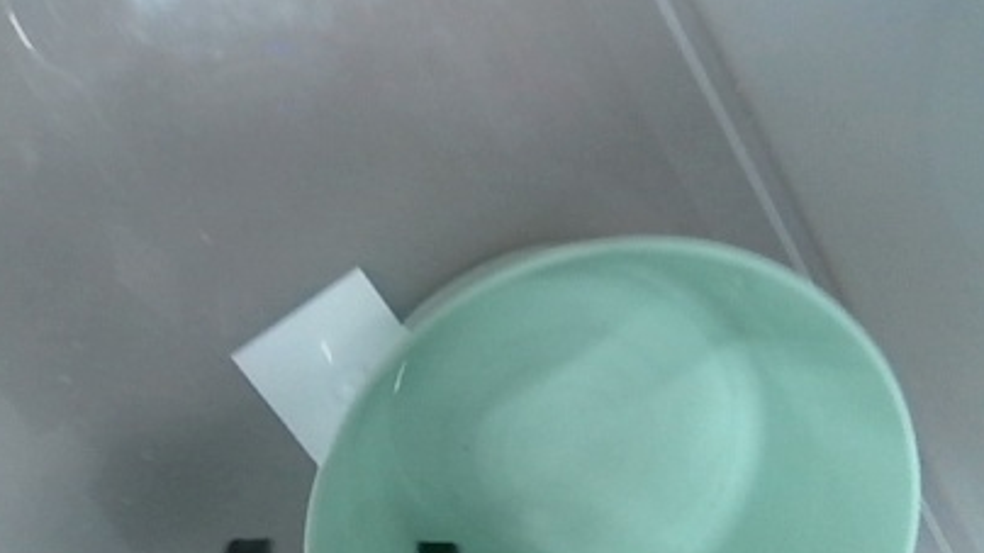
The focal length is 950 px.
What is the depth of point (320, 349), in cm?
21.8
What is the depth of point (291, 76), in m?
0.202
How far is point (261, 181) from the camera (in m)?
0.207
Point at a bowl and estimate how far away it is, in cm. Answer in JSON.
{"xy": [636, 473], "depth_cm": 22.8}
